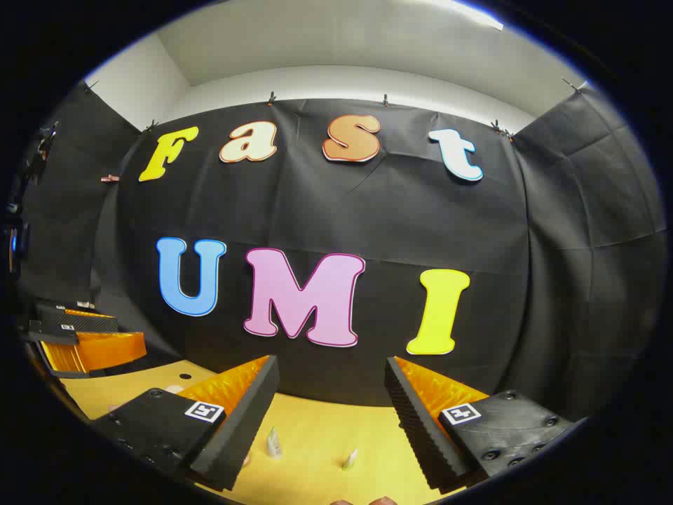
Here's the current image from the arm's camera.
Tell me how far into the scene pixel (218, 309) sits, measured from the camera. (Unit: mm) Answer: 649 mm.
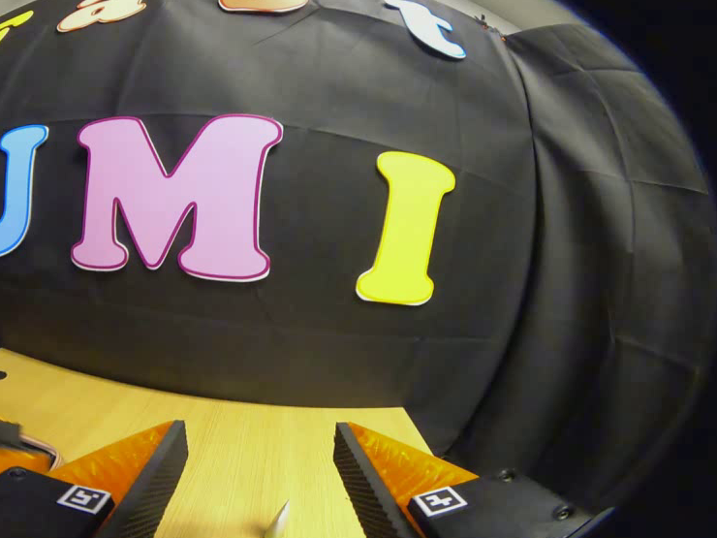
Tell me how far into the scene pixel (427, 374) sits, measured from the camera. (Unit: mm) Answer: 644 mm.
